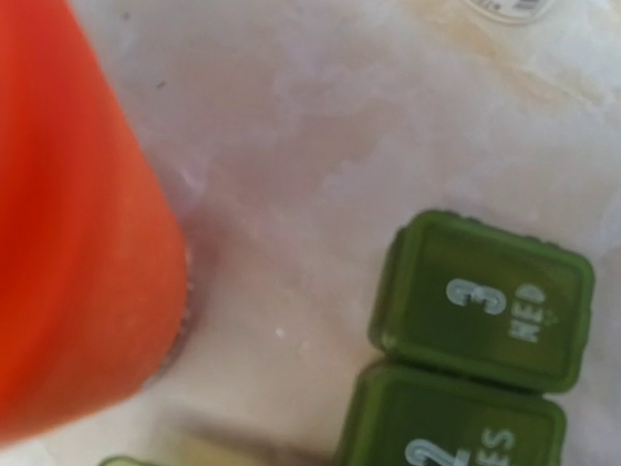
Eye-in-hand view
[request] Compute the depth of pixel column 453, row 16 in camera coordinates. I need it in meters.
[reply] 0.144
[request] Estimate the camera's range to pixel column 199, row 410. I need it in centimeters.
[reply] 11.6
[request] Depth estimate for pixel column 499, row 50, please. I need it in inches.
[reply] 5.7
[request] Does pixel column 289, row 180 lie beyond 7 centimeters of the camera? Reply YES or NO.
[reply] YES
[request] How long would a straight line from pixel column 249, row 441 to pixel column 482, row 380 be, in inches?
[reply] 2.0
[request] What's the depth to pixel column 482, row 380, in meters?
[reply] 0.100
